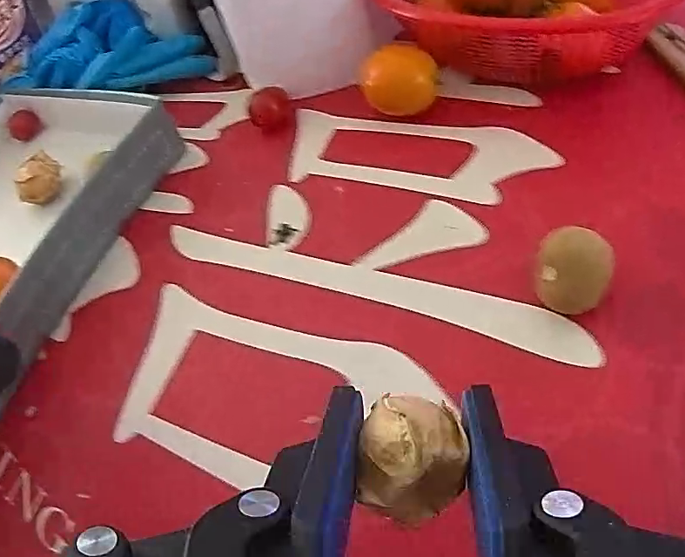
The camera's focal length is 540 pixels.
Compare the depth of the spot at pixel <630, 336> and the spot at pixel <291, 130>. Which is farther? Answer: spot at pixel <291, 130>
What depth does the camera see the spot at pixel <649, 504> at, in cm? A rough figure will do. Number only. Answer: 13
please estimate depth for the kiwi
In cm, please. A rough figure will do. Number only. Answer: 16
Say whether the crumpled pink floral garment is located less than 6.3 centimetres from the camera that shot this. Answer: not found
